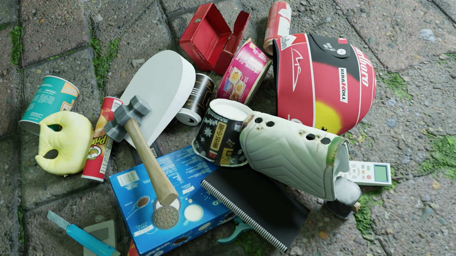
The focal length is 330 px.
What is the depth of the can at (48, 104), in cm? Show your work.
Edges: (65, 79), (34, 134)
Real size ≈ 17.3 cm
Size in the image = √((65 - 34)² + (134 - 79)²) = 63 px
Distance from the camera = focal length · real size / size in the image = 330 · 17.3 / 63 = 90.6 cm
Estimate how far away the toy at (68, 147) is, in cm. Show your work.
Edges: (64, 110), (64, 175)
Real size ≈ 16.7 cm
Size in the image = 175 - 110 = 65 px
Distance from the camera = focal length · real size / size in the image = 330 · 16.7 / 65 = 84.8 cm
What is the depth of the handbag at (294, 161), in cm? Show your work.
Edges: (241, 129), (349, 169)
Real size ≈ 22.5 cm
Size in the image = √((349 - 241)² + (169 - 129)²) = 115 px
Distance from the camera = focal length · real size / size in the image = 330 · 22.5 / 115 = 64.6 cm
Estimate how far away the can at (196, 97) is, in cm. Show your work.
Edges: (208, 76), (185, 124)
Real size ≈ 14.1 cm
Size in the image = √((208 - 185)² + (124 - 76)²) = 53 px
Distance from the camera = focal length · real size / size in the image = 330 · 14.1 / 53 = 87.8 cm
